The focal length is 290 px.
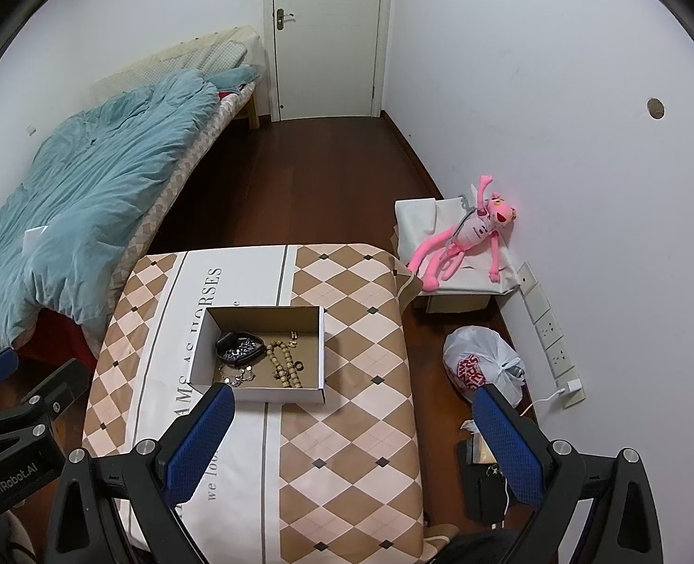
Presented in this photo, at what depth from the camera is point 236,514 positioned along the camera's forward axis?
0.264 meters

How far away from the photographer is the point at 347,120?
2.167m

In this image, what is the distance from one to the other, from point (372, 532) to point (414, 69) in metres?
1.972

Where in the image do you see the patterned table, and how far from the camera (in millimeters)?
[355, 429], 351 millimeters

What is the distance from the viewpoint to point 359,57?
69.34 inches

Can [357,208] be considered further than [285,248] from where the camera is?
Yes

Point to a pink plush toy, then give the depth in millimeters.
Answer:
(467, 238), 871 millimeters

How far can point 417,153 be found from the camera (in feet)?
5.273

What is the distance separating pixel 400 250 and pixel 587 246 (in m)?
0.621

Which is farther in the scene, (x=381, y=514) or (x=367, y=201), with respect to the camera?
(x=367, y=201)

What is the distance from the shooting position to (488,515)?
0.530 meters

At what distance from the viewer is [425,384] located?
825mm

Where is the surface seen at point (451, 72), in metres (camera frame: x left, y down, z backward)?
(-0.450, -0.937, -0.955)

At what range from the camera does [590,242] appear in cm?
48.1

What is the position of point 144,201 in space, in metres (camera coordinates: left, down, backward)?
(0.550, -0.230, -0.620)

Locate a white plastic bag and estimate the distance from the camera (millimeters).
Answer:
(483,364), 681 millimeters

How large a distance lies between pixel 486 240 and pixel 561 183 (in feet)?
1.145

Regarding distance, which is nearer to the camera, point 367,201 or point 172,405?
point 172,405

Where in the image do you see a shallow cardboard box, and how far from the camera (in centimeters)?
[321, 348], 35.2 centimeters

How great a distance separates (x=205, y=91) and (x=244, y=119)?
1064 mm

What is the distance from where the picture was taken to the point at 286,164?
1.653m
